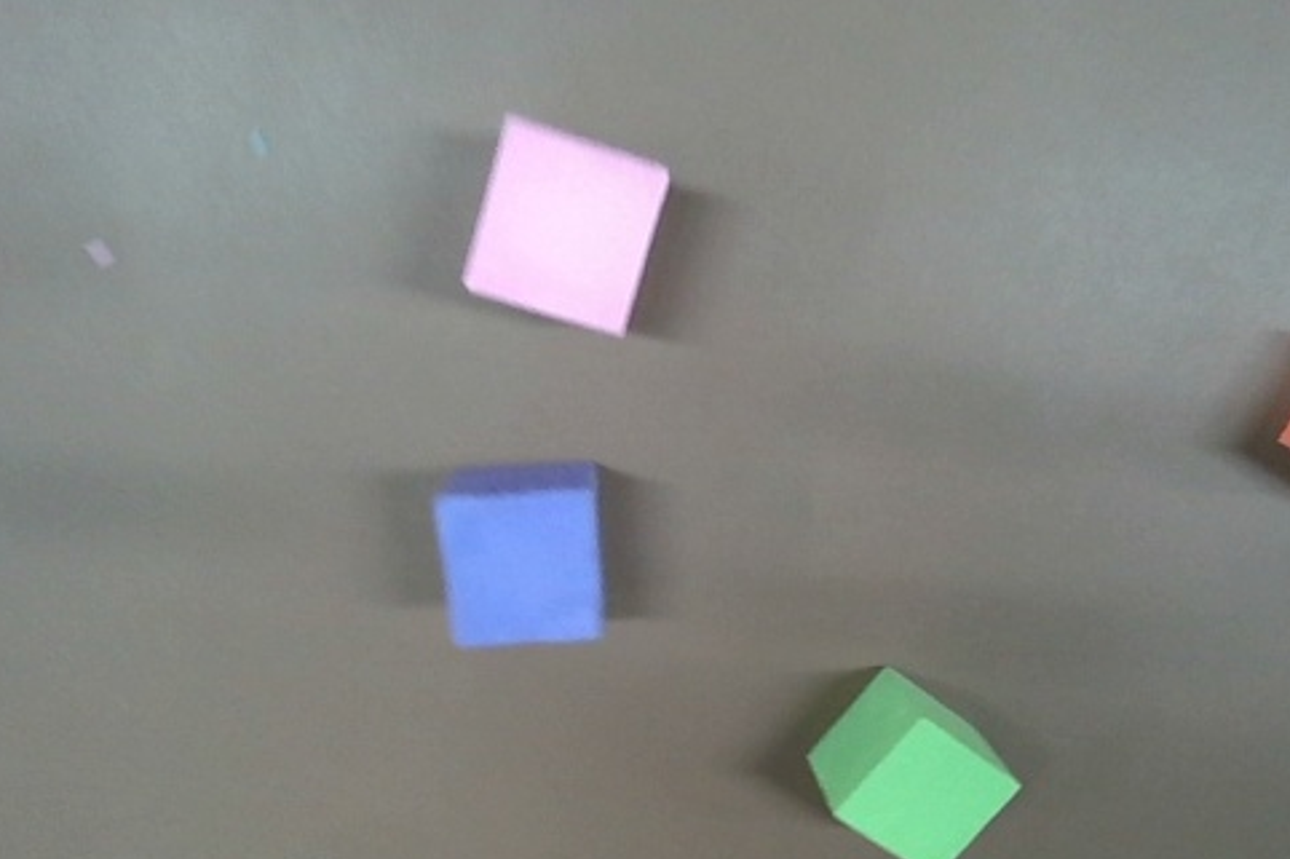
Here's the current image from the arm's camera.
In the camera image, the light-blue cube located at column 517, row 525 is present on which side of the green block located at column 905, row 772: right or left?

Left

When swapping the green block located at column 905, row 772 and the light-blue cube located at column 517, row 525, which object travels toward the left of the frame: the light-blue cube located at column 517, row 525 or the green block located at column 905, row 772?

The green block

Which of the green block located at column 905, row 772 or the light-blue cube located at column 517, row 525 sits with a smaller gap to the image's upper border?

The light-blue cube

